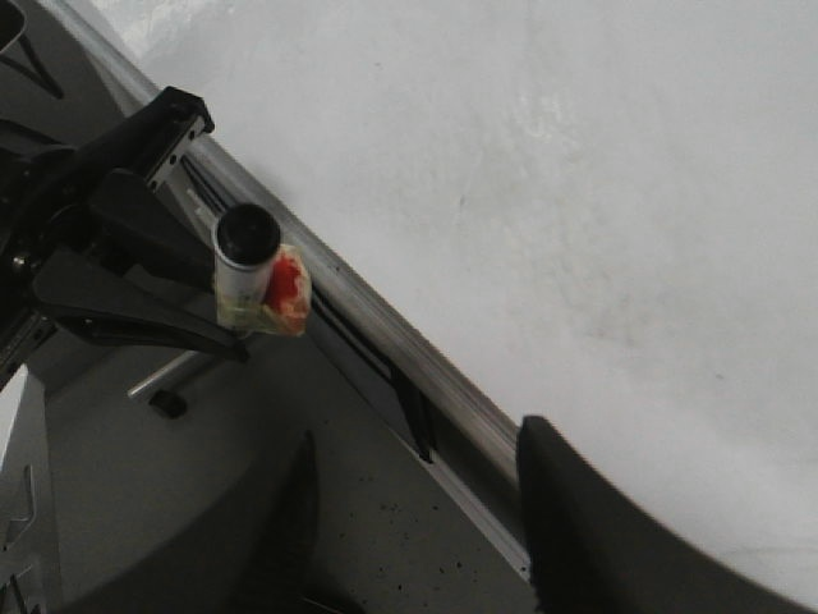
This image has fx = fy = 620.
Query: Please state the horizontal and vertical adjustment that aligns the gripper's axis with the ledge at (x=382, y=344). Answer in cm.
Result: left: 1.3 centimetres, down: 5.7 centimetres
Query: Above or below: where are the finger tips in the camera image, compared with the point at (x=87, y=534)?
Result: above
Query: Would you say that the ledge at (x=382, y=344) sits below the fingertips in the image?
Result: no
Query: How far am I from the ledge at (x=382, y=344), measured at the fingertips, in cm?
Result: approx. 18.2 centimetres
